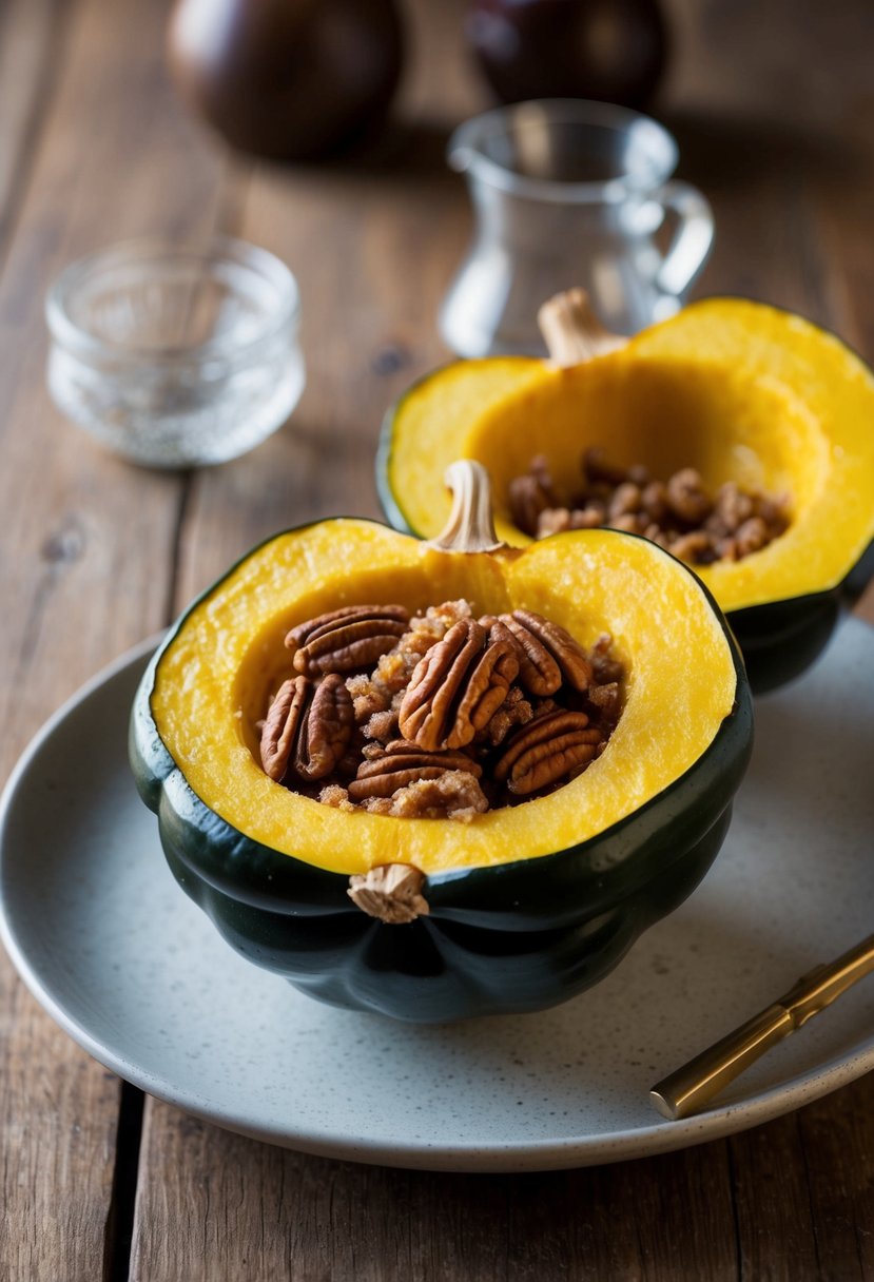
Query: gripper aperture needed for the whole dark squash @ (x=494, y=862)? A rough figure will do. Say it as you would aloud.
Result: twelve centimetres
Query: Quick one: is the glass pitcher under 20 centimetres wide? (yes/no)
Result: yes
Query: Which is further into the scene, the pecan half @ (x=405, y=770) or the glass pitcher?
Result: the glass pitcher
Query: How far are the whole dark squash @ (x=494, y=862) and the glass pitcher @ (x=569, y=221) from each other? A rough figure will do. Say it as you would aloud.
Result: thirty-four centimetres
